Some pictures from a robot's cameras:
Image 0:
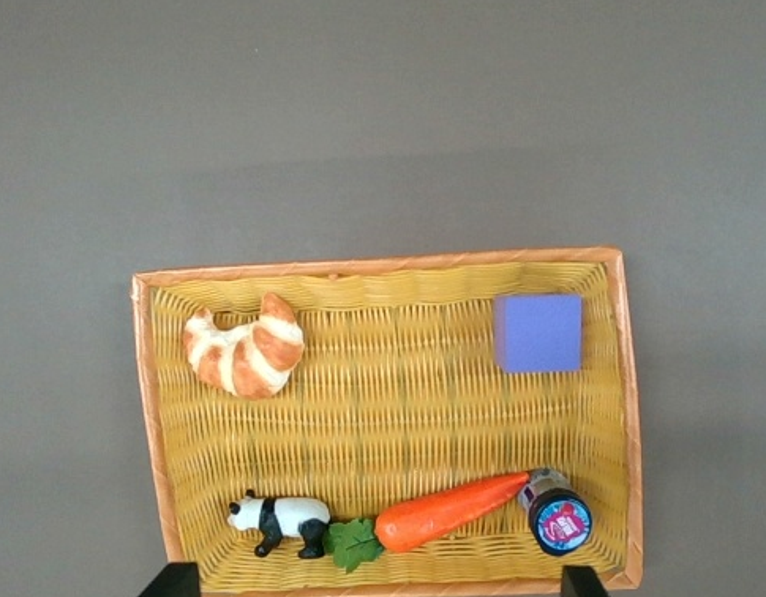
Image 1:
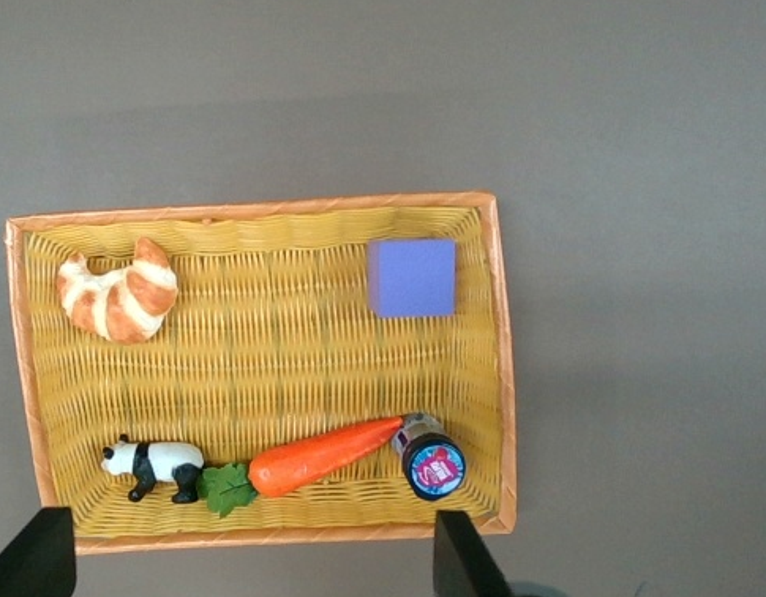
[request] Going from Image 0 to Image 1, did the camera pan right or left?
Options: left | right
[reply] right
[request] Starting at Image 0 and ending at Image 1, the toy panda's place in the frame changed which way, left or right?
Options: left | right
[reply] left
